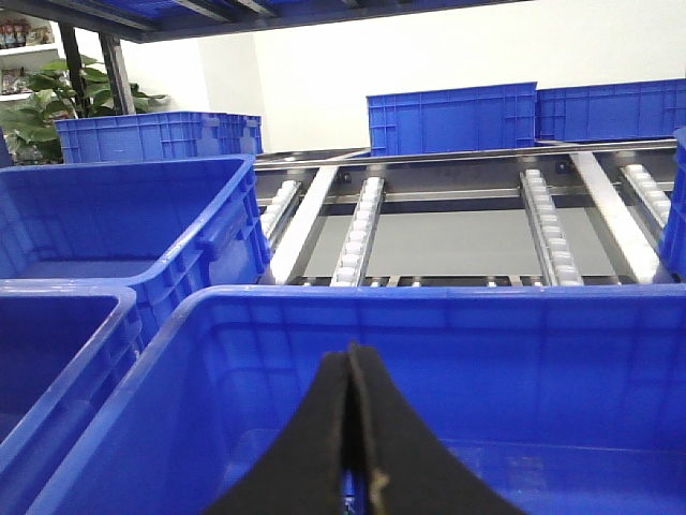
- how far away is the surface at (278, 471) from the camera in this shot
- 0.071 meters
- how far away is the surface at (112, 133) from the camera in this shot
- 1.422 meters
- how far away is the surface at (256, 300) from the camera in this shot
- 0.423 meters
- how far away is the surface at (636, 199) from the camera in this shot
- 0.817 meters
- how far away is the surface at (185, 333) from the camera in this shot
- 0.407 meters
